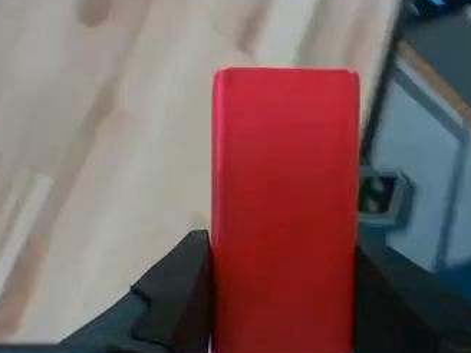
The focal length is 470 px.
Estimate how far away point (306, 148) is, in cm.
9.3
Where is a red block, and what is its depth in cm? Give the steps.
Position in the image: (285, 108)
Edge pixels: (213, 216), (355, 216)
Size in pixels = 355 - 213 = 142 px
Actual size: about 2.9 cm
Depth = focal length * actual size / size in pixels = 470 * 2.9 / 142 = 9.6 cm
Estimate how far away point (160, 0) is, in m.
0.315
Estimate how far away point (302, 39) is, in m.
0.390
